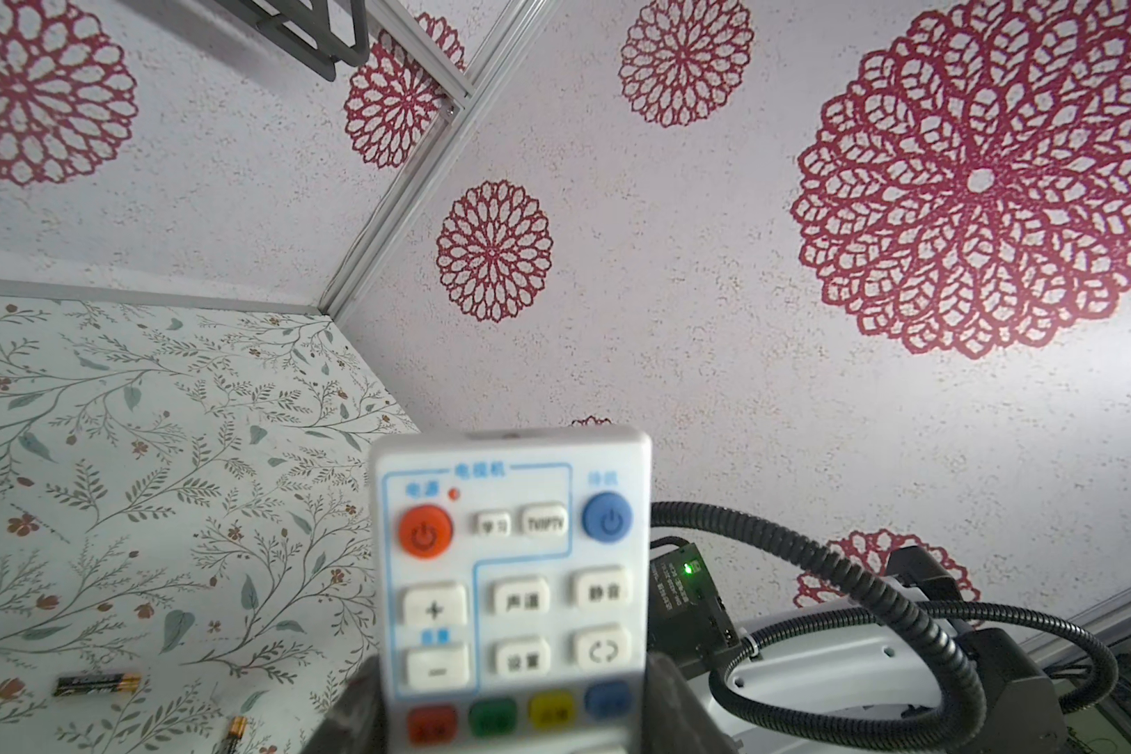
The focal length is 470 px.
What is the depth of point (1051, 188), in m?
0.507
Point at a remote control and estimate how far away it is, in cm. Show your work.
Pixel: (514, 564)
Endpoints: (383, 632), (645, 632)
Apparent size = 645 - 383 = 262 px
Actual size ~ 4.5 cm
Distance = focal length * actual size / apparent size = 470 * 4.5 / 262 = 8.1 cm
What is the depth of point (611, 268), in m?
0.701
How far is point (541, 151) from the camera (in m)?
0.714
